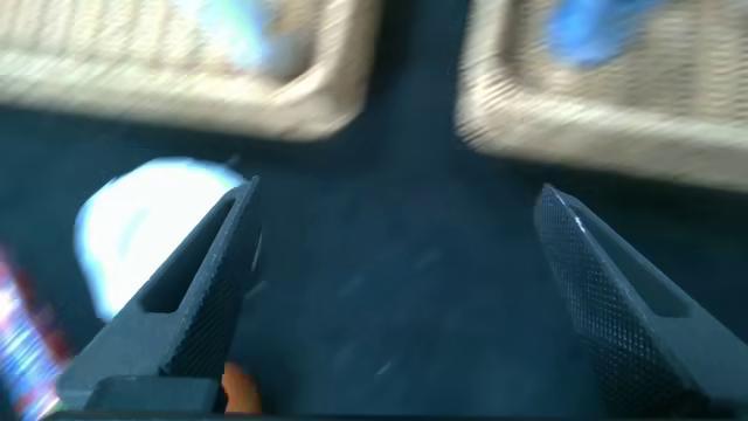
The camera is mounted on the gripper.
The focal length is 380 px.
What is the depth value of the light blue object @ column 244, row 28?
~18.8 centimetres
